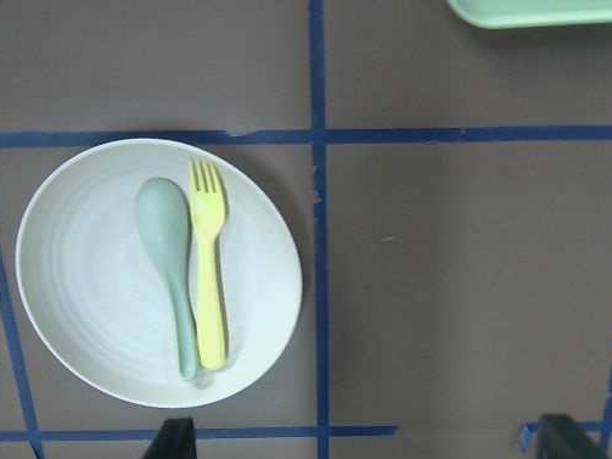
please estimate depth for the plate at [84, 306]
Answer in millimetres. 428 millimetres.
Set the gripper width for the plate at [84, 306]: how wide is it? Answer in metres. 0.202 metres.
